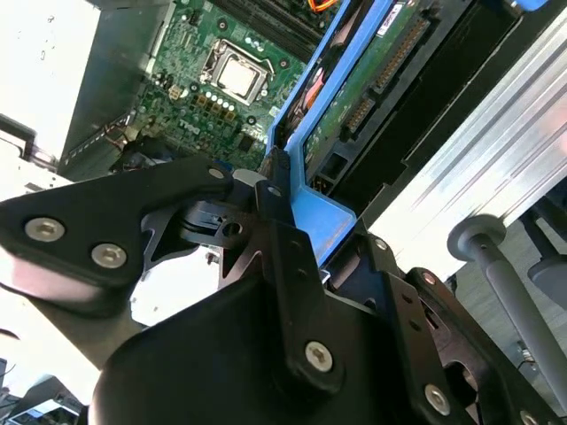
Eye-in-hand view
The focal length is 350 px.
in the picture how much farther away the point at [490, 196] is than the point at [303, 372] 42.0 cm
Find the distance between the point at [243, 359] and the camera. 6.6 cm
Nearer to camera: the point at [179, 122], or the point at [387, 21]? The point at [387, 21]
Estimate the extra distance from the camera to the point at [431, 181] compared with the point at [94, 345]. 40.9 cm
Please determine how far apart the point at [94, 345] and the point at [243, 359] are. 2.7 cm
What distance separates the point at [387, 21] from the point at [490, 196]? 43.8 cm
